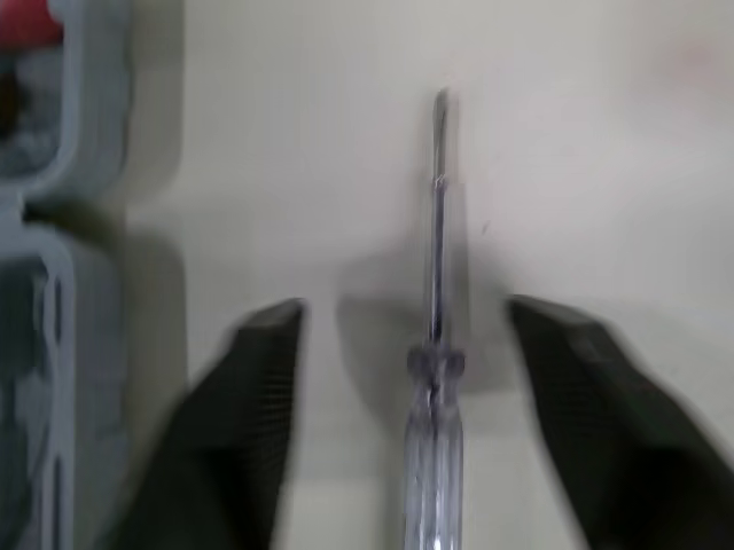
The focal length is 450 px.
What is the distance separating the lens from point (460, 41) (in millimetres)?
110

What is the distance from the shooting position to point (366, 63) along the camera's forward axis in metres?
0.11

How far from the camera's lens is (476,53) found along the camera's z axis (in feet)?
0.36

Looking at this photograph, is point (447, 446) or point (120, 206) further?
point (120, 206)

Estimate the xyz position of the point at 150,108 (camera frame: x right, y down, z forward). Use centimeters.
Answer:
(-6.0, -4.7, 12.2)

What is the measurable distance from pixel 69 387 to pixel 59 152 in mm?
57

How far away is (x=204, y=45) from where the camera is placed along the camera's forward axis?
0.394 ft

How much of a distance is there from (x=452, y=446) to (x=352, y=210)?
2.36 inches

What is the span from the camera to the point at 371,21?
11.4cm

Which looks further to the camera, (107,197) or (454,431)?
(107,197)

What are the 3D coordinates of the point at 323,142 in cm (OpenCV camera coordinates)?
(-1.1, -3.5, 11.5)

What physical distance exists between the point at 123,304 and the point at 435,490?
3.66 inches

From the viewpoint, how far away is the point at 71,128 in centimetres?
11.1

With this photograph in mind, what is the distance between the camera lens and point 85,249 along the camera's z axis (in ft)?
0.37

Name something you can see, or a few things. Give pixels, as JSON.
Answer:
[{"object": "clear screwdriver", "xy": [434, 401]}]

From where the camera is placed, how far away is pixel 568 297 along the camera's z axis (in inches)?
3.94

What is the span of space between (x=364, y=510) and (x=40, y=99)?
0.14m
